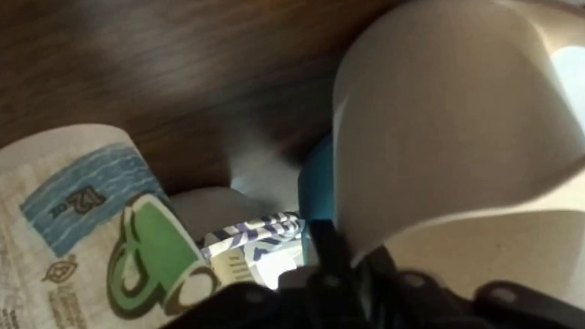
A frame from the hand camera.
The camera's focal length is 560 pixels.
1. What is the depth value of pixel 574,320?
Depth: 0.115 metres.
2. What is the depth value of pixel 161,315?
Depth: 0.142 metres.
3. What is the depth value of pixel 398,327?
Depth: 0.125 metres.
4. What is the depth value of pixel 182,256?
Depth: 0.160 metres.
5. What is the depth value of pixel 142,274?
Depth: 0.147 metres.
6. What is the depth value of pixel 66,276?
Depth: 0.141 metres.
